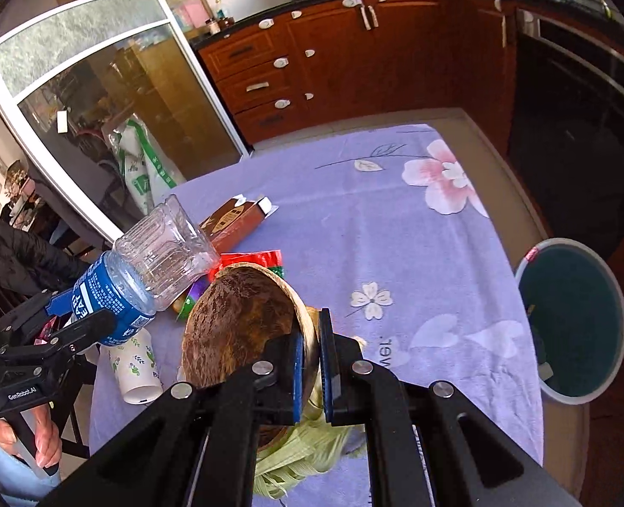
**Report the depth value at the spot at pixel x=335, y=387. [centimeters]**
7.1 cm

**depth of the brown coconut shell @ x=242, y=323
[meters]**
0.157 m

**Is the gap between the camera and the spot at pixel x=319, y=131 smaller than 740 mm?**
No

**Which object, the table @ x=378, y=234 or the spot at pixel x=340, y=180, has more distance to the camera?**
The spot at pixel x=340, y=180

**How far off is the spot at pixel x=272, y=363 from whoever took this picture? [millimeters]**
79 mm

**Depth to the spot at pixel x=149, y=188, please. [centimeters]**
101.8 cm

